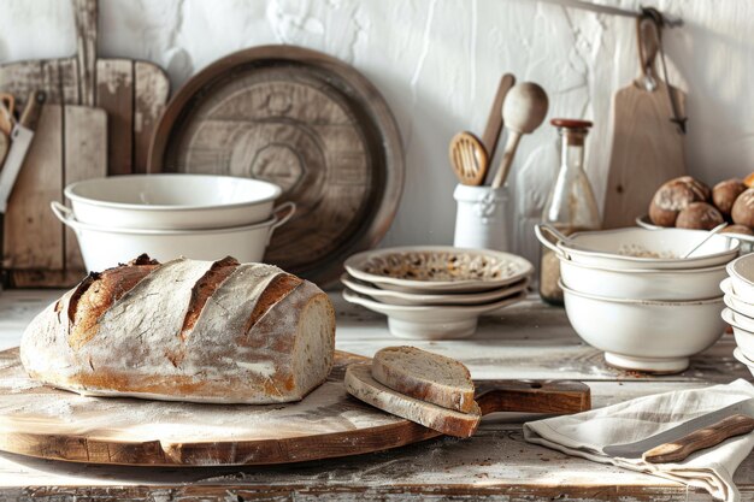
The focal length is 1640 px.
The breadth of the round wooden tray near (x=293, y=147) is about 1.0 ft.
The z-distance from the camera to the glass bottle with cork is 6.3 ft.
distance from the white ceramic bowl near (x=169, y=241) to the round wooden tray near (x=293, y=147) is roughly 1.0 ft
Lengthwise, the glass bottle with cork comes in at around 0.7 ft.
